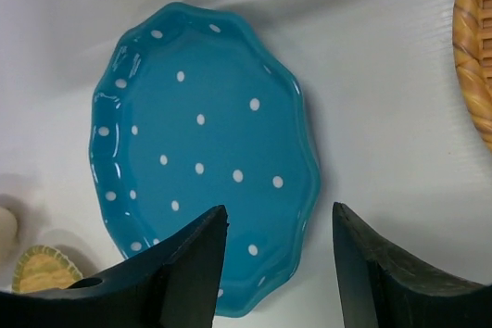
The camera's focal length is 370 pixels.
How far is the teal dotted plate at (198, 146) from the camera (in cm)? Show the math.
Physical span ≈ 19.0 cm
Edges: (168, 5), (239, 315)
Span in the image = √((239 − 168)² + (315 − 5)²) = 318 px
Depth = focal length × physical span ÷ span in the image = 370 × 19.0 ÷ 318 = 22.1 cm
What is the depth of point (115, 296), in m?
0.061
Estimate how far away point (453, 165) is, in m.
0.169
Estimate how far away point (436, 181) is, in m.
0.173
